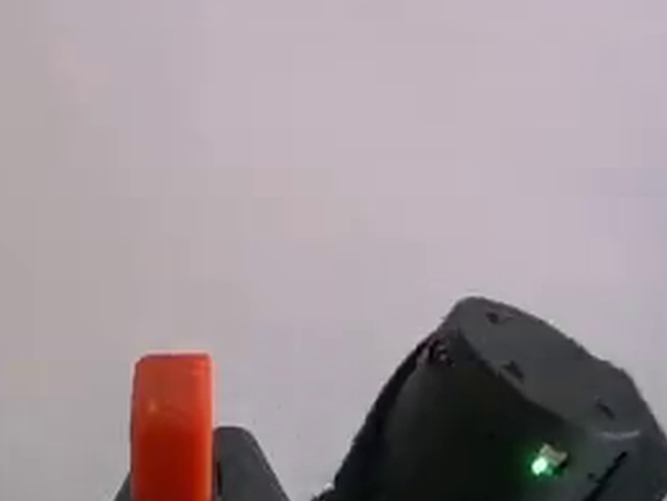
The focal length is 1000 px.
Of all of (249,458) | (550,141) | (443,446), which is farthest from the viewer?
(550,141)

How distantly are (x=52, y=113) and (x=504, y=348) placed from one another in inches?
31.53

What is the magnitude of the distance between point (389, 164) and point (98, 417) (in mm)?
395

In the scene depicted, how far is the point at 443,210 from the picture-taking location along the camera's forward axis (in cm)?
99.3

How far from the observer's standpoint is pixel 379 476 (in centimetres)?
29.1

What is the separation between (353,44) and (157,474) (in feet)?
3.040

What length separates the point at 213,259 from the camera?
3.308 feet

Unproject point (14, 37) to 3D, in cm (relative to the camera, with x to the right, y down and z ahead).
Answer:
(-32.8, -21.9, 98.2)

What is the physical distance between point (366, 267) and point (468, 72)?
0.213 metres

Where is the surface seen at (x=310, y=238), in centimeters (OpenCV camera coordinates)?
(-2.4, -1.3, 100.2)

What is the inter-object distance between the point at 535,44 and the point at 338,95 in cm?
19.2

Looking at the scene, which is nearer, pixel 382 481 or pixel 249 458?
pixel 249 458

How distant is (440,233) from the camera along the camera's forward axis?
3.267 ft

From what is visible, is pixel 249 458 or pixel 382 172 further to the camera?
pixel 382 172

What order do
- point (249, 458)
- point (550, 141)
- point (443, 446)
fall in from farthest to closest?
point (550, 141), point (443, 446), point (249, 458)

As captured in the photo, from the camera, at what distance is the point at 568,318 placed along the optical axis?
1.001 meters

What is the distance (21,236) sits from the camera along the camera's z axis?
39.85 inches

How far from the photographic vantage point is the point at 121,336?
1.023 metres

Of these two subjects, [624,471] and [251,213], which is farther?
[251,213]

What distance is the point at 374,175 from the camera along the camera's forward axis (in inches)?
38.99

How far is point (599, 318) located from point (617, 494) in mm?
731

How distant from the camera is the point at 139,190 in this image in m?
1.001

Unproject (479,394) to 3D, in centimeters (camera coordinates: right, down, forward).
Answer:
(3.6, 3.6, 27.0)
